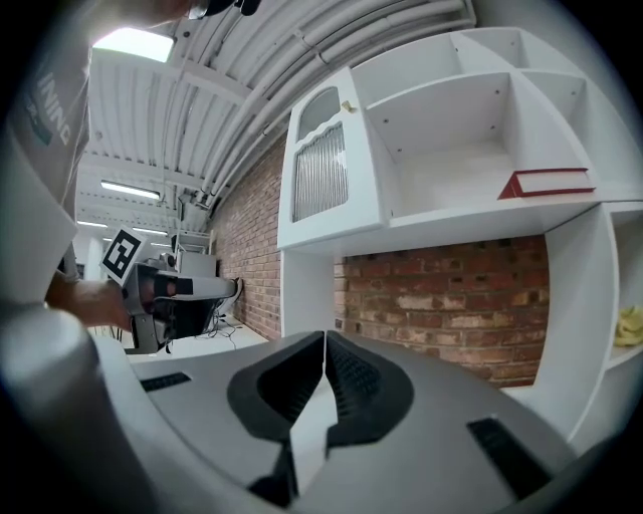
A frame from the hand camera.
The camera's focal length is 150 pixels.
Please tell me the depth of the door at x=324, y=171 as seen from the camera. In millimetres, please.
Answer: 340
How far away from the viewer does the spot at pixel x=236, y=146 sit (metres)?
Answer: 1.242
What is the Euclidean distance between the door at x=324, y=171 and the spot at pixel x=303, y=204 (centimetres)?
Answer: 9.6
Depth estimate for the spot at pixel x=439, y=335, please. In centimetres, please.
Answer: 38.5
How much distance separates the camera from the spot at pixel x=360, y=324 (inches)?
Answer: 22.5
